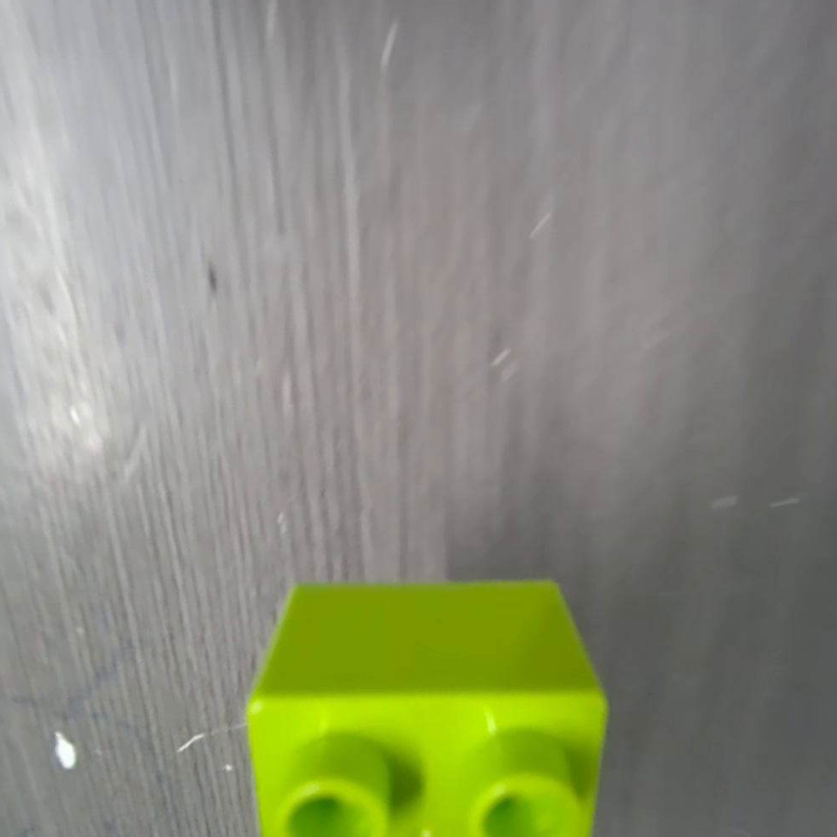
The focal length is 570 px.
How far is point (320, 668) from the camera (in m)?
0.06
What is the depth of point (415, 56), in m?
0.10
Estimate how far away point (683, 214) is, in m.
0.11
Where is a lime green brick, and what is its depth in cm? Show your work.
Location: (427, 703)
Opposite edges: (256, 783), (597, 783)
Span in the image = 597 - 256 = 341 px
Physical span ~ 3.7 cm
Depth = focal length * physical span / span in the image = 570 * 3.7 / 341 = 6.2 cm
